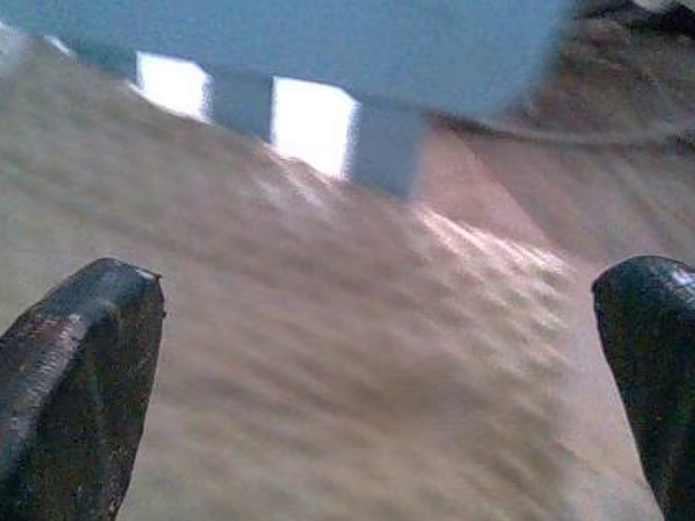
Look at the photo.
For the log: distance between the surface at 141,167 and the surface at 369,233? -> Roughly 132 millimeters.
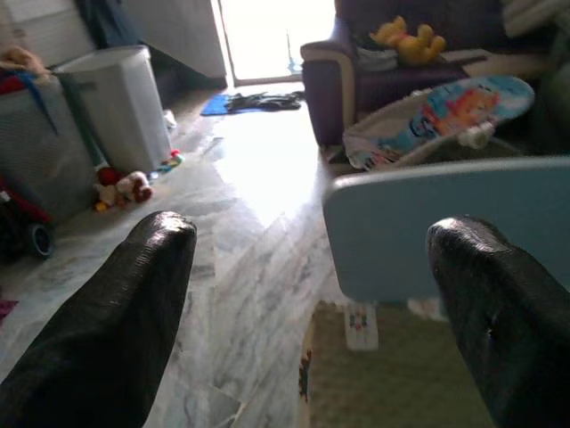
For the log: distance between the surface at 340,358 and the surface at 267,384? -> Roughly 525 millimeters.
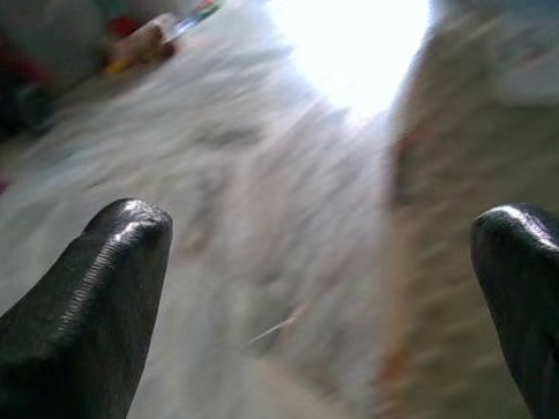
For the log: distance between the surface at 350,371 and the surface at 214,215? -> Roughly 419 millimeters.
